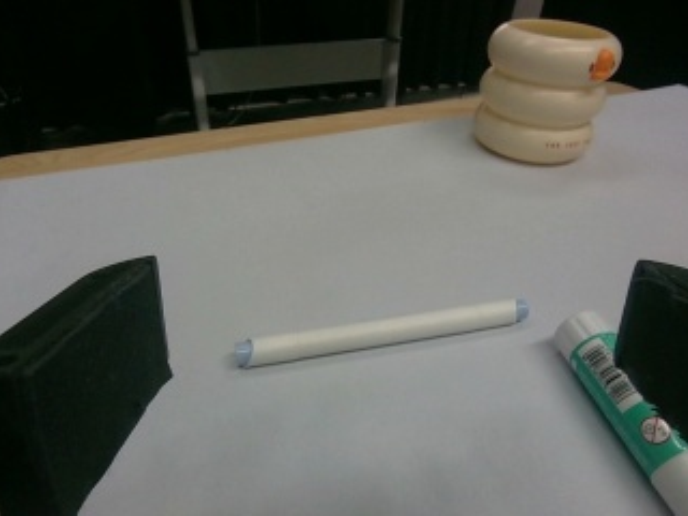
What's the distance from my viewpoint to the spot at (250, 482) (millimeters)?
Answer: around 172 mm
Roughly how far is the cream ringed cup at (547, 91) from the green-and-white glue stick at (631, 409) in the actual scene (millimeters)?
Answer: around 267 mm
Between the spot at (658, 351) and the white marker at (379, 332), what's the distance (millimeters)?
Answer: around 156 mm
